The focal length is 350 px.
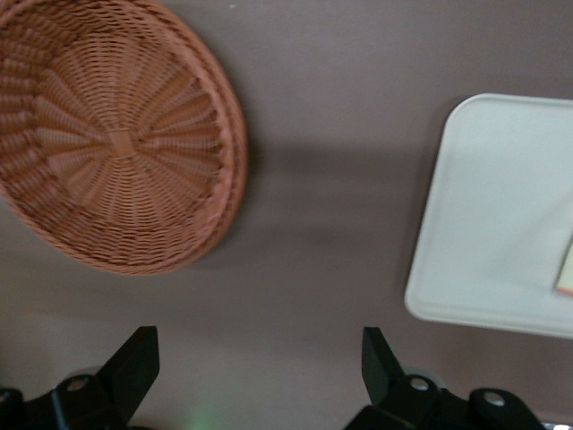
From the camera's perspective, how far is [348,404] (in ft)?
1.681

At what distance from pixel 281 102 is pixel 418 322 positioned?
321 millimetres

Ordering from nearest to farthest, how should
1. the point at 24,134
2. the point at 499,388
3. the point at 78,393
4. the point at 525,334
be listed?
the point at 78,393, the point at 24,134, the point at 525,334, the point at 499,388

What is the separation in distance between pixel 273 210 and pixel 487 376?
36.8 centimetres

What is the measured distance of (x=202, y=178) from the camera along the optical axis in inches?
15.46

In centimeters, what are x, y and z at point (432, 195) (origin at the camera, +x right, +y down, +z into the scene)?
(15.9, -2.7, 38.3)

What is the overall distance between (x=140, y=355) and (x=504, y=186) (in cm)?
38.8

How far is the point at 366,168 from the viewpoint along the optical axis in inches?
15.07

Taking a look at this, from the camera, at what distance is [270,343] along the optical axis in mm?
486

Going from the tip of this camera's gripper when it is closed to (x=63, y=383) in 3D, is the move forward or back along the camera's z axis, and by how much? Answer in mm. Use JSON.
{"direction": "back", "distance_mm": 60}

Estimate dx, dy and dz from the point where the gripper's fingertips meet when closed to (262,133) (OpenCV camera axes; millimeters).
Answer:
(-17, -147, 216)

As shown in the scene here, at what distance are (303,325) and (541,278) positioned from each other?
0.295 metres

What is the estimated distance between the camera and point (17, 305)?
51.1 cm

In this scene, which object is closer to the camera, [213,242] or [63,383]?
[63,383]

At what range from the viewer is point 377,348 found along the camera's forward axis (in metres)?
0.125

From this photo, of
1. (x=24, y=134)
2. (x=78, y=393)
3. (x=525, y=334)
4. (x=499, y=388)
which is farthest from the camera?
(x=499, y=388)

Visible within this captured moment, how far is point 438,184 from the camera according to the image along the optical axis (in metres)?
0.378

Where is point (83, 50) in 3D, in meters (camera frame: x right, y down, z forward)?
(-0.211, -0.174, 0.355)

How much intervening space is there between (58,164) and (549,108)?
0.534 metres

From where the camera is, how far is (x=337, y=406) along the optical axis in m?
0.515

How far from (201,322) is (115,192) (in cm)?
20.9

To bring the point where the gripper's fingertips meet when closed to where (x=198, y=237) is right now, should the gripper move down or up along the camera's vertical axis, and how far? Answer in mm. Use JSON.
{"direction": "up", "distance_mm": 32}

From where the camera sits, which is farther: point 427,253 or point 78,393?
point 427,253

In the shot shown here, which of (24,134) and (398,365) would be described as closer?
(398,365)

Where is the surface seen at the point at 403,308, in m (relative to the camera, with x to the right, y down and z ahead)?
(0.146, 0.114, 0.443)

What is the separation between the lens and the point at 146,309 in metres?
0.488

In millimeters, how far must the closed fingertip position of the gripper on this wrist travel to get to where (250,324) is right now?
331
